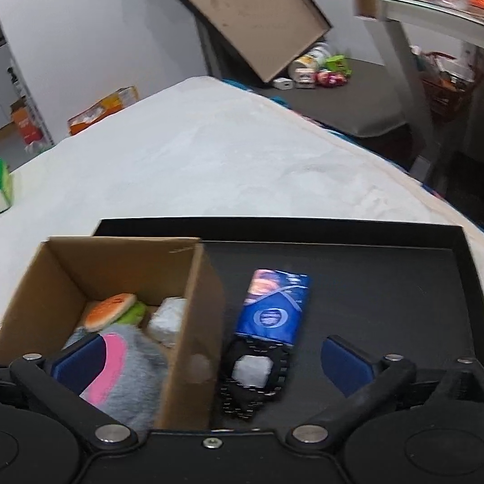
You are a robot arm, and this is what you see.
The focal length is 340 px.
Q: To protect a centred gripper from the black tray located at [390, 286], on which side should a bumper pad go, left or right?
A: right
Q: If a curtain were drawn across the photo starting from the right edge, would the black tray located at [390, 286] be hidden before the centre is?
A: yes
